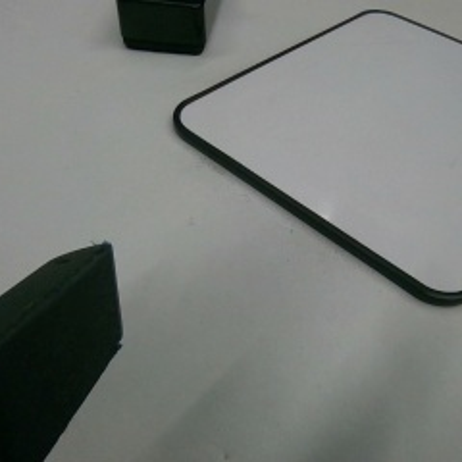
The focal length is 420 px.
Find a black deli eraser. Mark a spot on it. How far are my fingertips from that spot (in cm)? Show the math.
Where the fingertips would meet: at (320, 258), depth ≈ 11.4 cm
Black deli eraser: at (164, 24), depth ≈ 23.7 cm
Ahead = object depth − fingertip depth = 23.7 − 11.4 = 12.3 cm
Right of the fingertips ≈ -7.8 cm
Down from the fingertips ≈ -12.5 cm
Total distance = √(ahead² + right² + down²) = √(12.3² + (-7.8)² + (-12.5)²) = 19.2 cm
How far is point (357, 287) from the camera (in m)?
0.157
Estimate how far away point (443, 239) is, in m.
0.172
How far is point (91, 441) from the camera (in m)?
0.117
